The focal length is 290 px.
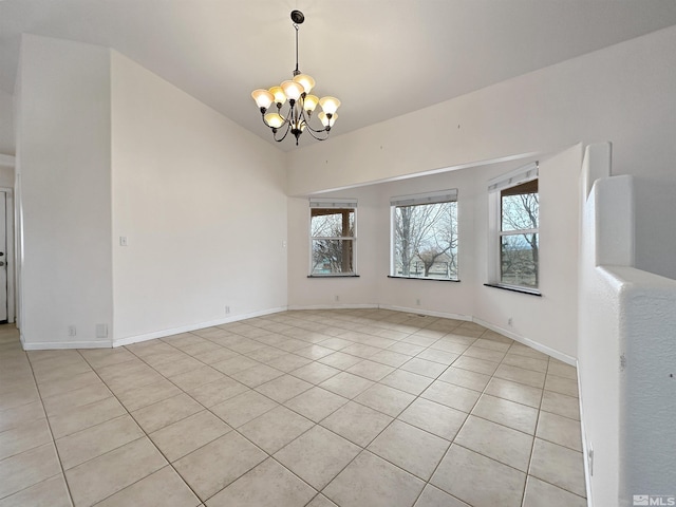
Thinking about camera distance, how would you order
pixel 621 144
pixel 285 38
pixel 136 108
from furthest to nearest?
pixel 136 108
pixel 285 38
pixel 621 144

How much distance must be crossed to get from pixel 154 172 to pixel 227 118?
4.91 feet

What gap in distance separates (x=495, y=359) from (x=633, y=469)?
2641 mm

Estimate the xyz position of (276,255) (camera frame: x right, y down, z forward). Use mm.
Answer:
(-1131, 29, 5234)

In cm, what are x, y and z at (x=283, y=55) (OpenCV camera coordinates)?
(-60, -218, 314)

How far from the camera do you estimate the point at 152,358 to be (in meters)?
3.02

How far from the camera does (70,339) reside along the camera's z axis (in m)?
3.28

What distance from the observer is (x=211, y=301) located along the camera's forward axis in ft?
14.1

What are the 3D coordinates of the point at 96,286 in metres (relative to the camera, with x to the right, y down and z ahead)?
(-2.78, 0.38, 3.29)

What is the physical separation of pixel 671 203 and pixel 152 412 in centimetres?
425

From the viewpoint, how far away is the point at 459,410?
2.06 metres

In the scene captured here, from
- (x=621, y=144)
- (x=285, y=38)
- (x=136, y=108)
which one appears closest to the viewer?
(x=621, y=144)

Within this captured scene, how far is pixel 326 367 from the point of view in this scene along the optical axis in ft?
9.25

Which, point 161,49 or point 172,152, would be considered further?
point 172,152

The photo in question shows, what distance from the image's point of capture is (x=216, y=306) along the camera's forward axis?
435cm

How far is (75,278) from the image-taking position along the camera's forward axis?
325cm

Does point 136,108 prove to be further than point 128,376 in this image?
Yes

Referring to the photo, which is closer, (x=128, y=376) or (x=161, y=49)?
(x=128, y=376)

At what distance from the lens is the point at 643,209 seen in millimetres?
2326

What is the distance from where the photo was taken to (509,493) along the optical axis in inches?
53.6

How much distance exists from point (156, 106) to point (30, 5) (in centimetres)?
122

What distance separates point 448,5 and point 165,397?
3908mm

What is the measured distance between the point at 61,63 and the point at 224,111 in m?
1.78
